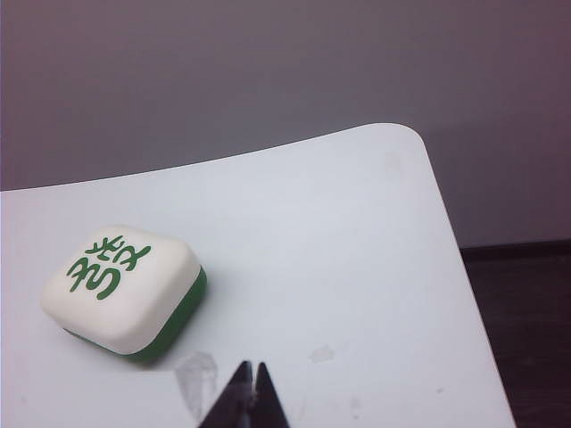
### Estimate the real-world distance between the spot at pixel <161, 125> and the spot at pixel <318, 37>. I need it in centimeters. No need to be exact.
It comes to 37 cm.

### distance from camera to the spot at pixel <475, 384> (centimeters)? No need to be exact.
25 cm.

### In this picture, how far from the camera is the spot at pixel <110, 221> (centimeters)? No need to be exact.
The spot at pixel <110, 221> sits about 44 cm away.

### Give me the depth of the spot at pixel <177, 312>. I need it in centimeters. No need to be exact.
Approximately 30 cm.

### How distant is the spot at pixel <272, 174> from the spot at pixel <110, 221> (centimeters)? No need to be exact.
Roughly 18 cm in a straight line.

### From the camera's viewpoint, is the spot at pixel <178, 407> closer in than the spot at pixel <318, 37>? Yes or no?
Yes

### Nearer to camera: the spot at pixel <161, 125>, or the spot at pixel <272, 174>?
It's the spot at pixel <272, 174>.

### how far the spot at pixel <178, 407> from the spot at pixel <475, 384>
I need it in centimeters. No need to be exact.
About 19 cm apart.

